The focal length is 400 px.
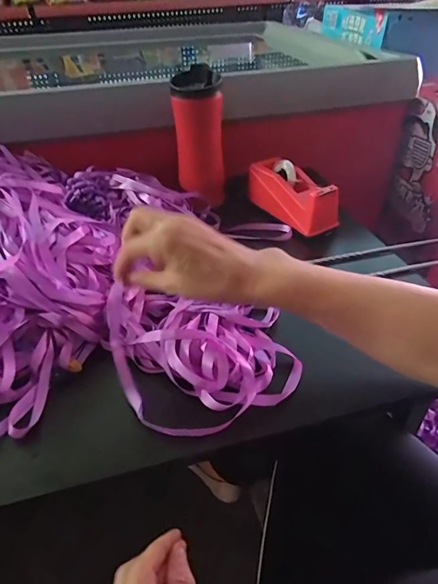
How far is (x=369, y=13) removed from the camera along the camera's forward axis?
0.878 metres

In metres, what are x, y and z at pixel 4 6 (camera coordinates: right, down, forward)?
(-1.080, -1.438, 2.027)

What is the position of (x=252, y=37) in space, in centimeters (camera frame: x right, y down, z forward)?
(11.4, -87.3, 138.4)

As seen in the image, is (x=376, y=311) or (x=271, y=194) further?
(x=271, y=194)

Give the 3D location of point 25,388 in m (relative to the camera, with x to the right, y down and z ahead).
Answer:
(-0.182, 0.090, 0.379)

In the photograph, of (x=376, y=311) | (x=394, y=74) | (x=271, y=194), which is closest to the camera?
(x=376, y=311)

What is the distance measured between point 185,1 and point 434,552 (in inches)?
104.32

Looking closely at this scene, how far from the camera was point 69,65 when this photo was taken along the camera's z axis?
7.395ft

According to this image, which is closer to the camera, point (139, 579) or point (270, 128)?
point (139, 579)

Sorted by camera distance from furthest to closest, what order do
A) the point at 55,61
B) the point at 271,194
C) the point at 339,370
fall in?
the point at 55,61
the point at 271,194
the point at 339,370

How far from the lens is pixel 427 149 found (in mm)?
730

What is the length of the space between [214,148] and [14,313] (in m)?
0.391

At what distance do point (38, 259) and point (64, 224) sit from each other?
0.065 m

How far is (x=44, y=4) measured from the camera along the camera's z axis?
2027mm

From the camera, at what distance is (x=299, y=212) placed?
57.7 centimetres

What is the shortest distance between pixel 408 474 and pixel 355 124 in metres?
0.610

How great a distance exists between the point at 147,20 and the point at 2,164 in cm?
204.7

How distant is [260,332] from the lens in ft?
1.385

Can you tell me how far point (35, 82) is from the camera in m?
2.312

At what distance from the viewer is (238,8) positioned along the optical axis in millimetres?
2326

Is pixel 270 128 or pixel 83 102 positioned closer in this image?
pixel 83 102

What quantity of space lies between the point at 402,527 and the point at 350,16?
105.0 centimetres

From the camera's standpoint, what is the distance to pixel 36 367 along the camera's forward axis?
1.274 ft
